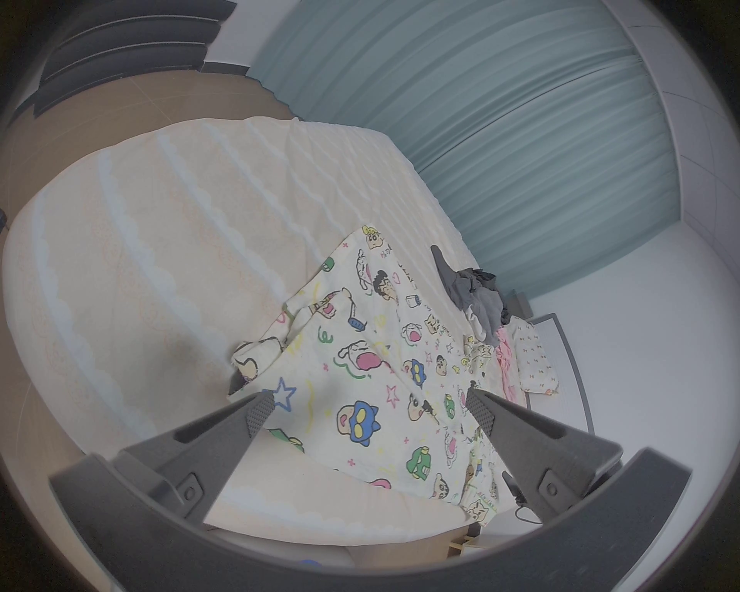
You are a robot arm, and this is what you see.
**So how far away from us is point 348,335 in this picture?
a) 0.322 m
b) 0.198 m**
b) 0.198 m

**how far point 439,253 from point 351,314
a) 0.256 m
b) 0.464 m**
b) 0.464 m

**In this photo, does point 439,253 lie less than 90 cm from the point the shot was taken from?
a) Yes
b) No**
a) Yes

